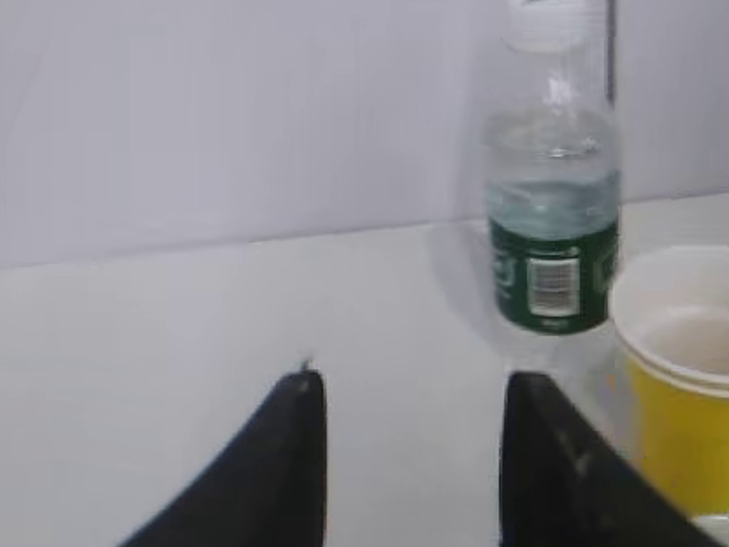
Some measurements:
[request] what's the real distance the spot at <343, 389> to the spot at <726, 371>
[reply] Approximately 174 mm.
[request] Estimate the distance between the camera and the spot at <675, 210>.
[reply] Approximately 493 mm.
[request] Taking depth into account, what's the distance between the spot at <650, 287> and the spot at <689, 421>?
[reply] Approximately 56 mm.
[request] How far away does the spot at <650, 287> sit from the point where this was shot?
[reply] Approximately 332 mm.
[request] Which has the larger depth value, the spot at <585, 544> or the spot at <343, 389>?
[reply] The spot at <343, 389>.
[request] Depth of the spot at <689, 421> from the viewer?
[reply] Approximately 298 mm.
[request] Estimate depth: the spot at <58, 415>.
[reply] Approximately 422 mm.
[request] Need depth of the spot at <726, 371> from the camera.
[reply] Approximately 304 mm.
